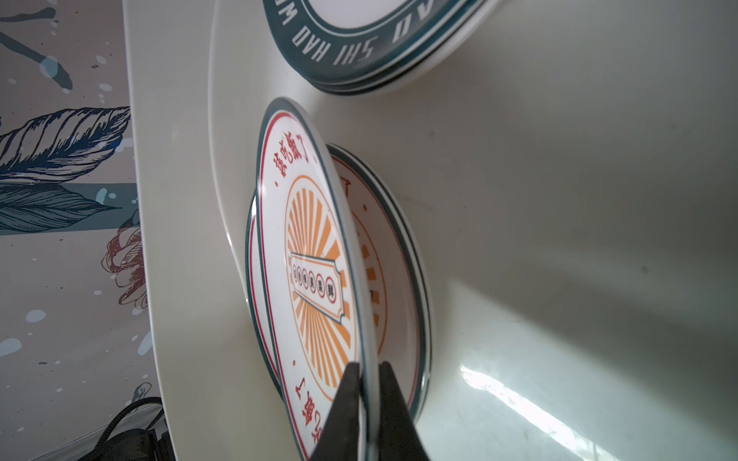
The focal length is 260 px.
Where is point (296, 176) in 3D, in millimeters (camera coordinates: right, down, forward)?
(-40, -27, 146)

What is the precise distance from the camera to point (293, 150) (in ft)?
0.453

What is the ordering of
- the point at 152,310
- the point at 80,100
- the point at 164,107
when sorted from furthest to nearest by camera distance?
the point at 80,100 > the point at 152,310 > the point at 164,107

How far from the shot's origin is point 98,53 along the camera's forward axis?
0.424m

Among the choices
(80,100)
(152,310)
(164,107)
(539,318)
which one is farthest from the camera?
(80,100)

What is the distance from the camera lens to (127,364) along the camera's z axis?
0.611 m

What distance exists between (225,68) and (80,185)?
49.6cm

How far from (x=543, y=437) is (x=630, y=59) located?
0.125 metres

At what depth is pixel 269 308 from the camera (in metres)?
0.214

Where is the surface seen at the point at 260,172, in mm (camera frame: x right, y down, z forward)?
(-74, -36, 181)

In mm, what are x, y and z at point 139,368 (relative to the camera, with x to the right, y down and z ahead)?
(-557, 323, 633)

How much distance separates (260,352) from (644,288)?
10.25 inches

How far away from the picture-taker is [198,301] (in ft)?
0.714

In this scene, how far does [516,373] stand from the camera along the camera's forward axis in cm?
10.6

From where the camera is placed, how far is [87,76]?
0.425m

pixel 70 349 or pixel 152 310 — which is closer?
pixel 152 310

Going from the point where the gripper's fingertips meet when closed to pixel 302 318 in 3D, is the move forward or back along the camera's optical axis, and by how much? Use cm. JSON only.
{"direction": "forward", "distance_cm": 8.4}

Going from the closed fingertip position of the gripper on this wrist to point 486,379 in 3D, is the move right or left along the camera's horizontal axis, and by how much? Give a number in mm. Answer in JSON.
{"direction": "right", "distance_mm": 53}

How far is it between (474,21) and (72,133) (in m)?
0.641

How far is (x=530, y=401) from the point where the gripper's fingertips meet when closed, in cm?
6.7

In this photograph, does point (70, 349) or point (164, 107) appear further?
point (70, 349)

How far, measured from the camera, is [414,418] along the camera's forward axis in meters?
0.121

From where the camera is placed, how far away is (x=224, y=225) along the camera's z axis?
8.54 inches

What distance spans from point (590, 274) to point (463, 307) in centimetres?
4.8

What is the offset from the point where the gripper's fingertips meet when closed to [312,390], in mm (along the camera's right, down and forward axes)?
(-37, 51, 77)

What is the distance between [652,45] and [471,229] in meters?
0.070

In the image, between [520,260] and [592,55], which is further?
[520,260]
